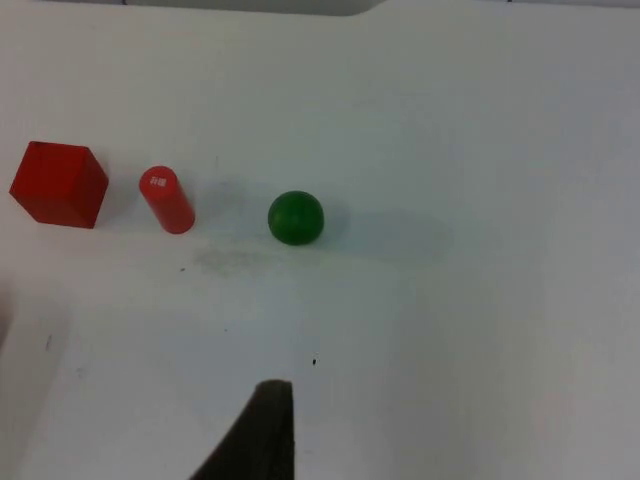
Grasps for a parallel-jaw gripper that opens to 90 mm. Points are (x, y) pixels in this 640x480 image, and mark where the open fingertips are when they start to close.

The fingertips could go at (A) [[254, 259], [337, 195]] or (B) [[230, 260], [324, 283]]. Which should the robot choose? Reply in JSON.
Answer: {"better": "A", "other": "misses"}

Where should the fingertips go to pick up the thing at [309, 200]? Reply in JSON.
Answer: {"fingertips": [[257, 232], [337, 220]]}

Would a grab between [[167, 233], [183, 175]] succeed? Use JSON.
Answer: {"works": true}

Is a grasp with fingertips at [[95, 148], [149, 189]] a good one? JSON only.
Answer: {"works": false, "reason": "finger_hits_object"}

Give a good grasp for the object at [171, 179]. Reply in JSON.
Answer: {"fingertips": [[139, 216], [197, 189]]}

